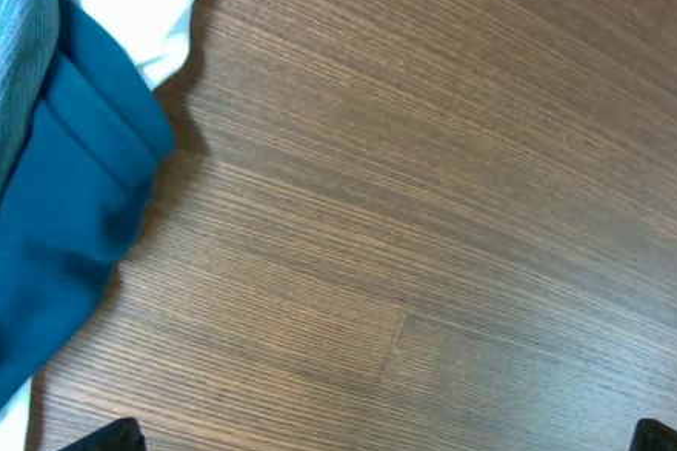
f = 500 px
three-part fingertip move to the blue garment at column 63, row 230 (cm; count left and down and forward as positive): [12.6, -0.1, 10.7]
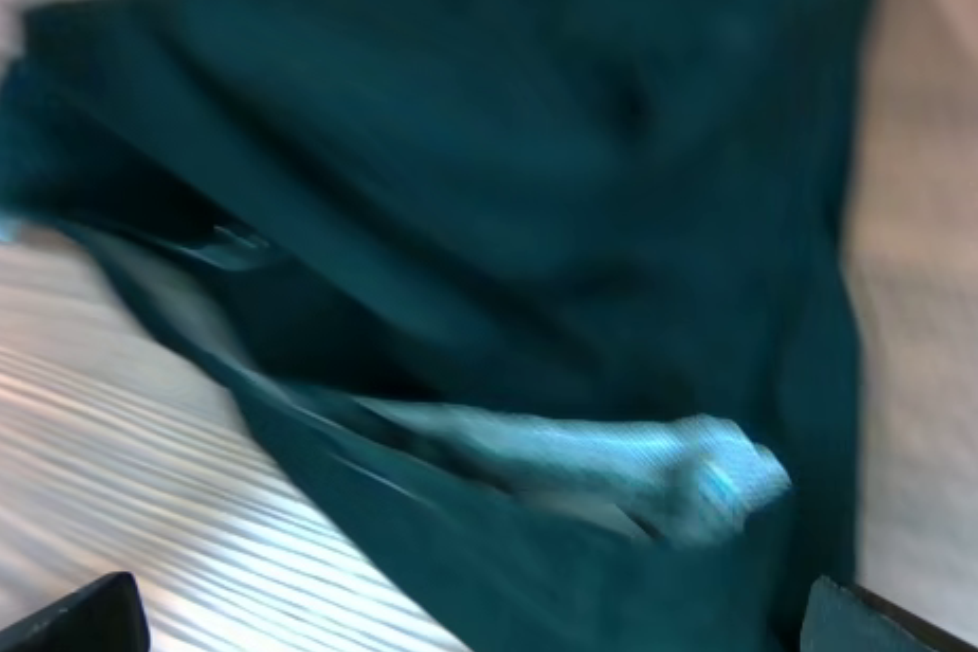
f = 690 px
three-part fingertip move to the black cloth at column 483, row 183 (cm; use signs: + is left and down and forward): [0.3, -2.4, 18.7]
